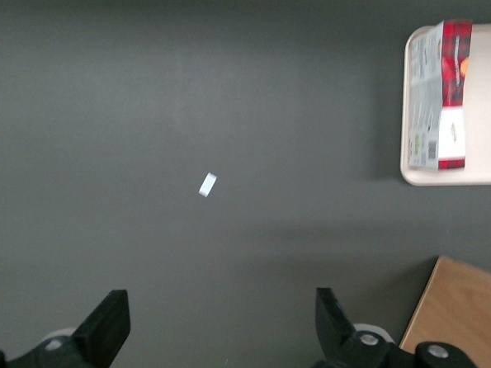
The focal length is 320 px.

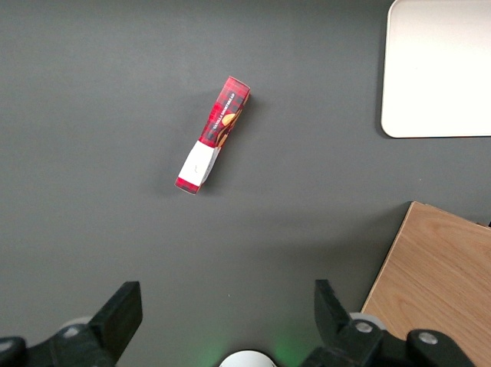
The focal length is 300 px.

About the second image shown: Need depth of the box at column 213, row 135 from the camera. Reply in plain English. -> It's roughly 510 mm from the lens.
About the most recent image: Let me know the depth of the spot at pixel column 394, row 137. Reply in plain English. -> Its depth is about 616 mm.
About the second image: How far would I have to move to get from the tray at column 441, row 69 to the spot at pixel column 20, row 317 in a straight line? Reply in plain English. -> roughly 1054 mm
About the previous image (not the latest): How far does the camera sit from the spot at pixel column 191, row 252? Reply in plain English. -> Close to 597 mm.
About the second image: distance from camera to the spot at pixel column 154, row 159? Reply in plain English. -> Roughly 614 mm from the viewpoint.
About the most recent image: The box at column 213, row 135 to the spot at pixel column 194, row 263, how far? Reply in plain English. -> My estimate is 304 mm.
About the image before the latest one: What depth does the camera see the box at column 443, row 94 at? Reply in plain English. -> Roughly 477 mm from the viewpoint.
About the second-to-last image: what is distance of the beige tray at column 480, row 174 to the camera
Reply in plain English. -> Estimated at 578 mm.
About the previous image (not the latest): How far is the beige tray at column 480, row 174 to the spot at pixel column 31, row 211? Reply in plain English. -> Looks like 829 mm.
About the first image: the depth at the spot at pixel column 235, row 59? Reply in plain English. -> The spot at pixel column 235, row 59 sits about 560 mm away.
